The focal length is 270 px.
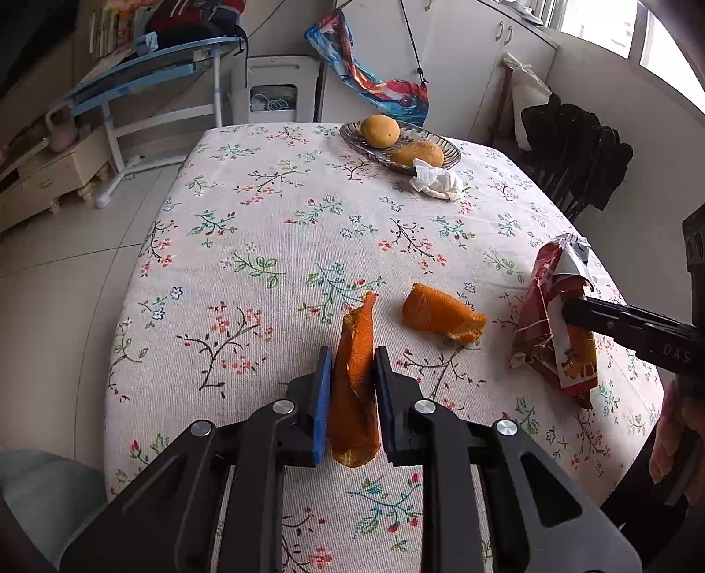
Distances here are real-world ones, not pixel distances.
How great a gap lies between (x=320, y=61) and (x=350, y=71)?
5.27 inches

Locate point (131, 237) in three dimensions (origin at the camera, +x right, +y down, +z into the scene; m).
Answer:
(-0.765, -0.171, 0.712)

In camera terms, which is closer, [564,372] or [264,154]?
[564,372]

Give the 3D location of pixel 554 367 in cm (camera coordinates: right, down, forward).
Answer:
(13.4, 5.4, 13.6)

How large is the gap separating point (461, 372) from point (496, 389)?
0.086 ft

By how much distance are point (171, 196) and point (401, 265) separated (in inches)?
8.17

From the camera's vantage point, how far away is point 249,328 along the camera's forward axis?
140 millimetres

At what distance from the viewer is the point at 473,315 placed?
0.14 meters

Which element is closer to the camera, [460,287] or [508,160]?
[460,287]

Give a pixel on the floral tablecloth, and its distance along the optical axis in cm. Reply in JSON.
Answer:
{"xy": [264, 211], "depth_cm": 20.0}

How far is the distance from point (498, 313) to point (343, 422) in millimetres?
136

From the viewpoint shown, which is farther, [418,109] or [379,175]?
[418,109]

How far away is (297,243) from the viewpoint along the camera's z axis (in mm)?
184

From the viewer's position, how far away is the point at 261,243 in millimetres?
179

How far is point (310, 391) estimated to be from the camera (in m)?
0.09

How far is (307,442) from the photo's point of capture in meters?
0.07

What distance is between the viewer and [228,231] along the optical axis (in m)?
0.18

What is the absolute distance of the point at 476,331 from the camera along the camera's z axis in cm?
14.7
